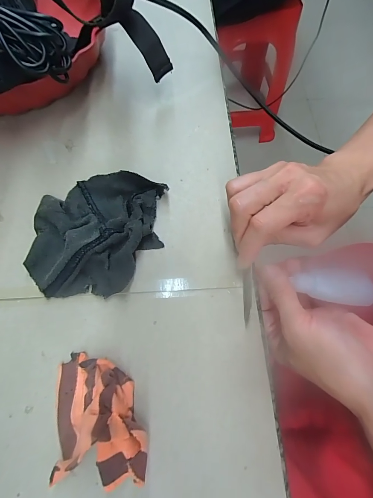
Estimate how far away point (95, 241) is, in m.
0.217
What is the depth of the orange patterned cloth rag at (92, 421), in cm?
17.6
